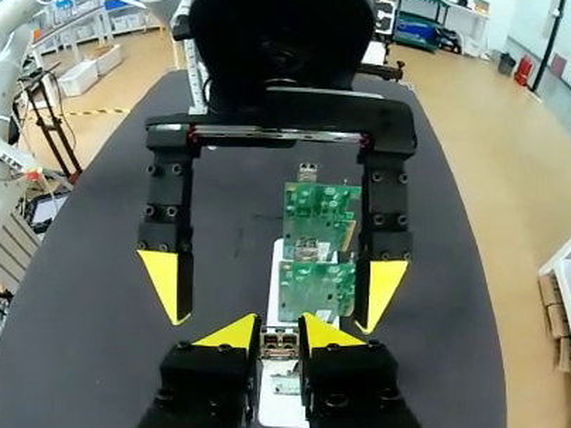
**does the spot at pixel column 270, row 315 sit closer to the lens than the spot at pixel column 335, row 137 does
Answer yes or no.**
No

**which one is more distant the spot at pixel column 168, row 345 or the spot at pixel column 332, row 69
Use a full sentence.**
In terms of distance to the camera, between the spot at pixel column 168, row 345 and the spot at pixel column 332, row 69 the larger belongs to the spot at pixel column 168, row 345.

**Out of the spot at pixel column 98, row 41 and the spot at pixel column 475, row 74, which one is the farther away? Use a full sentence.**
Depth comparison of the spot at pixel column 98, row 41 and the spot at pixel column 475, row 74: the farther is the spot at pixel column 98, row 41.

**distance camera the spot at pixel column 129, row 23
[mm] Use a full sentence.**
The spot at pixel column 129, row 23 lies at roughly 3522 millimetres from the camera.

